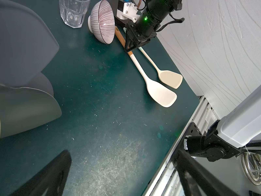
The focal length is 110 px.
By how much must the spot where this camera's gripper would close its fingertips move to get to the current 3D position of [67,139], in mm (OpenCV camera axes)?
(-133, 37, 137)

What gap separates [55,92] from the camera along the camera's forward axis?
24.7 cm

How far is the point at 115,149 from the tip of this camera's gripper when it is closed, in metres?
0.202

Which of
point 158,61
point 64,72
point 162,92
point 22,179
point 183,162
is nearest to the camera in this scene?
point 183,162

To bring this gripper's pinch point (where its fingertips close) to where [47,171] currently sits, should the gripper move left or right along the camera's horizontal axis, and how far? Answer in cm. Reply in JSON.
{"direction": "left", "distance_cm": 4.7}

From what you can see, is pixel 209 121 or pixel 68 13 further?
pixel 209 121

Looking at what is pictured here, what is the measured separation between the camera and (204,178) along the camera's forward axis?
69 mm

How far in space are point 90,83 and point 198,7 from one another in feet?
1.655

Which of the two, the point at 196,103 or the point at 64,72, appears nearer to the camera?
the point at 64,72

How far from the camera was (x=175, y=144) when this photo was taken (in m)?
0.394

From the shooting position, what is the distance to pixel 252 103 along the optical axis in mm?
245

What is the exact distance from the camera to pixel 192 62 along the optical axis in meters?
0.547

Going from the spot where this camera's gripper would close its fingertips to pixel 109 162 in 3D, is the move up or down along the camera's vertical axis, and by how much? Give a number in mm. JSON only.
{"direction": "down", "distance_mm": 97}

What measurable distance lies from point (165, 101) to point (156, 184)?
224 mm

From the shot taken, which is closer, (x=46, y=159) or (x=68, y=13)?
(x=46, y=159)

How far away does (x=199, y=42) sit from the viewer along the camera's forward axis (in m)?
0.495

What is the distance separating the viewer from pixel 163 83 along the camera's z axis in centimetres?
46.3

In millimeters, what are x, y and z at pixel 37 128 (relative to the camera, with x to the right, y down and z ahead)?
(-189, 59, 212)

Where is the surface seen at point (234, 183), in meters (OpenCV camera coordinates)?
(0.423, 0.327, 0.487)

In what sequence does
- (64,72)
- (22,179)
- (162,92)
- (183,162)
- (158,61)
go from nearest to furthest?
1. (183,162)
2. (22,179)
3. (64,72)
4. (162,92)
5. (158,61)

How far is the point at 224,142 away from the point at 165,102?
17.2 centimetres

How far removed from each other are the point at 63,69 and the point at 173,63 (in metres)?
0.478

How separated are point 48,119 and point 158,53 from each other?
0.480 m

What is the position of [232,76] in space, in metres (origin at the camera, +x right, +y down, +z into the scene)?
(0.422, -0.086, 0.483)

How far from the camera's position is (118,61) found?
1.225ft

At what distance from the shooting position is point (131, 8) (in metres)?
0.318

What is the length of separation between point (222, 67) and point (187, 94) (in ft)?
0.550
